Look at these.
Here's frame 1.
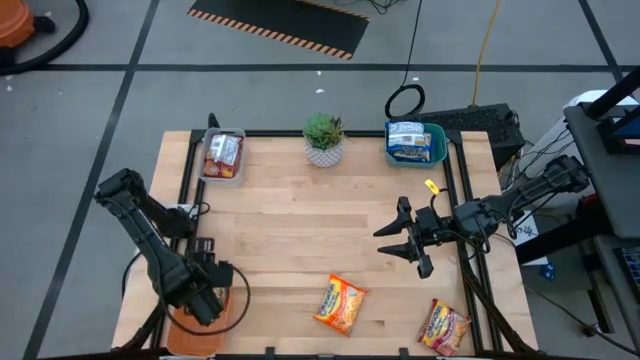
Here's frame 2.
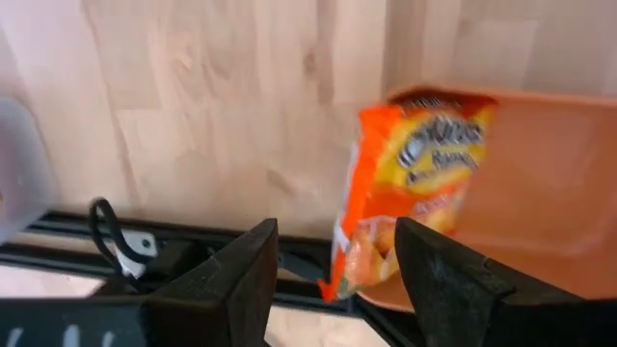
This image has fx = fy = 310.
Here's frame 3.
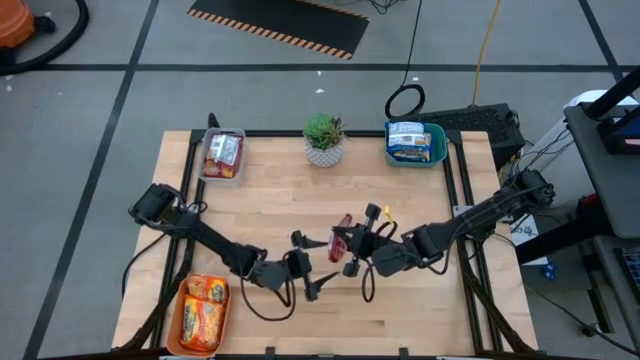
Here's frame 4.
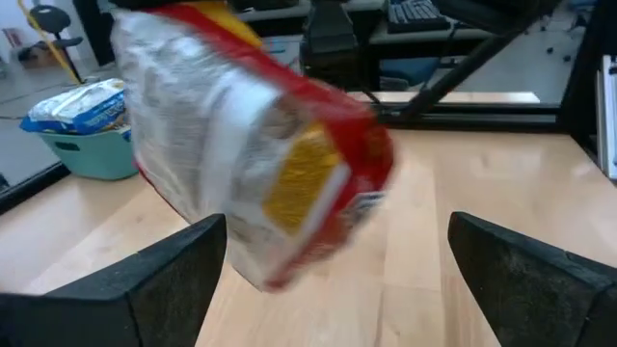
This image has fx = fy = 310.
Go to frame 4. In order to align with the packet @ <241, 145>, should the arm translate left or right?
left

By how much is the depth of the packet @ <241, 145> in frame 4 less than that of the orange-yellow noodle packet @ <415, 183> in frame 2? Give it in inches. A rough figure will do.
4 inches

